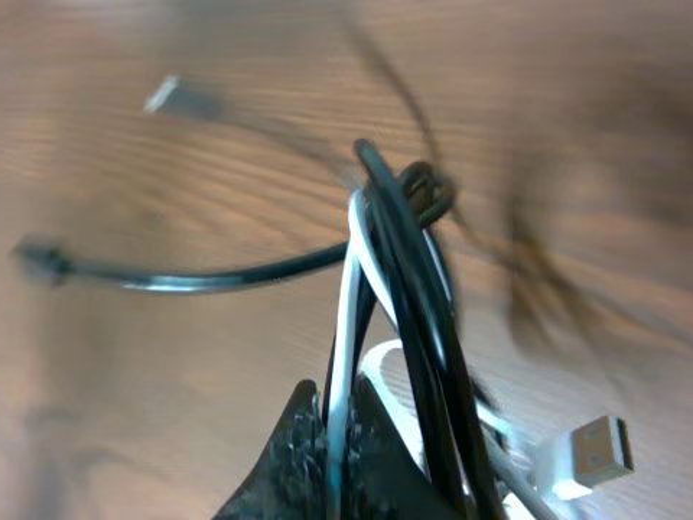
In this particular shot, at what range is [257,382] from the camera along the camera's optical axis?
0.296 metres

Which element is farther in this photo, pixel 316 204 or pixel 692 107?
pixel 316 204

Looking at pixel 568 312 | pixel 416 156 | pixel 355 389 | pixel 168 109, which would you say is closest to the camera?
pixel 355 389

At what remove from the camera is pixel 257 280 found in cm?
30.2

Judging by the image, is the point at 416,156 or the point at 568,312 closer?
the point at 568,312

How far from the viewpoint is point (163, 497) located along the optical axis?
1.062ft

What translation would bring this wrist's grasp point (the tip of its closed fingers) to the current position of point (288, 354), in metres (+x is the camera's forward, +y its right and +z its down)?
(0.192, -0.031, 0.024)

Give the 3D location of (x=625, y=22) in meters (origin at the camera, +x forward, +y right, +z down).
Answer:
(0.218, 0.127, -0.108)

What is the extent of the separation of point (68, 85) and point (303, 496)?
53.5cm

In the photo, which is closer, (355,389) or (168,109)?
(355,389)

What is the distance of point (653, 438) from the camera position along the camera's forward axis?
194 millimetres

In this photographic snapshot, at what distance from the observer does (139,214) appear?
0.378 m

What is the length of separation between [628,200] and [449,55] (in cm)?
12.0

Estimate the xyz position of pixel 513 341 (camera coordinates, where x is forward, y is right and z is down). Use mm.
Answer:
(224, 78, 38)

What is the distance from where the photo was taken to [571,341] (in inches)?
8.36

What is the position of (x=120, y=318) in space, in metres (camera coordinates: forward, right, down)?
(0.373, -0.185, 0.048)

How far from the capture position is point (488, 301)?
0.232m

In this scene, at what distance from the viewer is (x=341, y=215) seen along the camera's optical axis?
0.919ft

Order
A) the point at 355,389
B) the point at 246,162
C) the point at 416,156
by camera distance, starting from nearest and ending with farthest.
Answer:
the point at 355,389, the point at 416,156, the point at 246,162

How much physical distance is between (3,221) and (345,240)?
442 millimetres

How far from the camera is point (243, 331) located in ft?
1.005

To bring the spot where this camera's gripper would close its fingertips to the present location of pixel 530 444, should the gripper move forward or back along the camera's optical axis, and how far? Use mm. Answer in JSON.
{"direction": "forward", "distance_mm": 119}

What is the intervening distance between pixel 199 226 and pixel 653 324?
0.913ft

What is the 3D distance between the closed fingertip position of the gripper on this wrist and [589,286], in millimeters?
163

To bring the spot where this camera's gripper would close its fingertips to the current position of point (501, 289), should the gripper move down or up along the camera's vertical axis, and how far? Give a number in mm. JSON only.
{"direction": "up", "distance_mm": 20}

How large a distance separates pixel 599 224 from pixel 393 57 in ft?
0.488

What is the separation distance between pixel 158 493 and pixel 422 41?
1.137 feet
